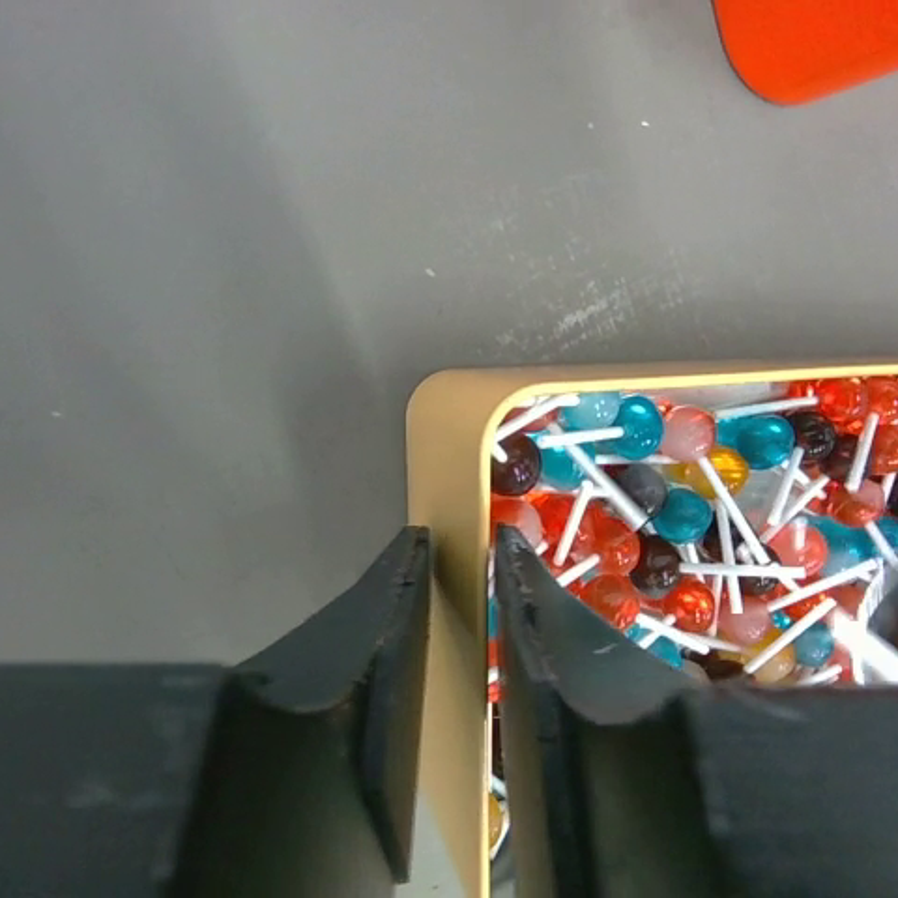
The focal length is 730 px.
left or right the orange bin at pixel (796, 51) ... right
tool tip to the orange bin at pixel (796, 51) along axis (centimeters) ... 9.4
